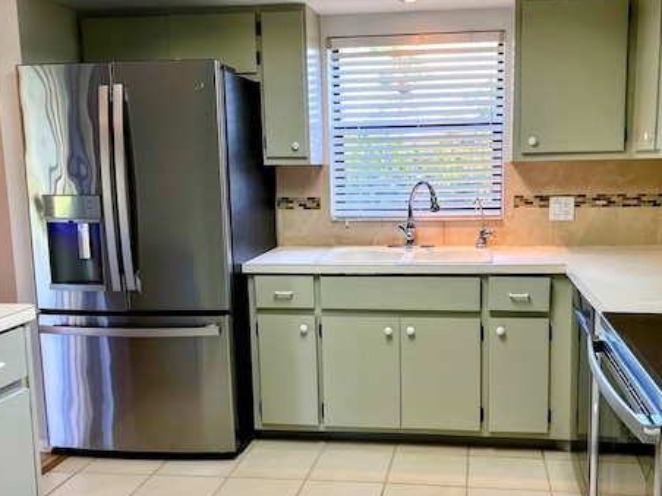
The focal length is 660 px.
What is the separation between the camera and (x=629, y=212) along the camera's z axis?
10.5ft

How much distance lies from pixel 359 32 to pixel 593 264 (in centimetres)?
169

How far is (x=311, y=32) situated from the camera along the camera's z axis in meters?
3.27

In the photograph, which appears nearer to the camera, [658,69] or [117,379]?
[658,69]

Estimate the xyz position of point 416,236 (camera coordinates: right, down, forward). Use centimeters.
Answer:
(45, -6, 344)

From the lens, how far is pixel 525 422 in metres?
2.89

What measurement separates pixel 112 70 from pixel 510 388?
2.19 metres

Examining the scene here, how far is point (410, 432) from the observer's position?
3037 millimetres

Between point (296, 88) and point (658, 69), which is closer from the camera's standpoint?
point (658, 69)

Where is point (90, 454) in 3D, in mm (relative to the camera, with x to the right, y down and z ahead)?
(-1129, 973, 3157)

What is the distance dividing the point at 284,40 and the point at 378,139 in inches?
27.4

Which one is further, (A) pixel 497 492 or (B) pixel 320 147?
(B) pixel 320 147

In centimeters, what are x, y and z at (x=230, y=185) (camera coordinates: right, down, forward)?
(-43, -27, 292)

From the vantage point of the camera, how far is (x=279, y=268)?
118 inches

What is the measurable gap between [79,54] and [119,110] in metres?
0.78

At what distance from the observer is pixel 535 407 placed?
2.87m

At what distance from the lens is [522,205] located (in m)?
3.33

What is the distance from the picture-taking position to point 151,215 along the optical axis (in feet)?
9.46

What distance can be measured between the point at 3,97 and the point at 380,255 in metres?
1.84

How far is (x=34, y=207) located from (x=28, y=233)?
7.1 inches

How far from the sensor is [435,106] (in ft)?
11.2
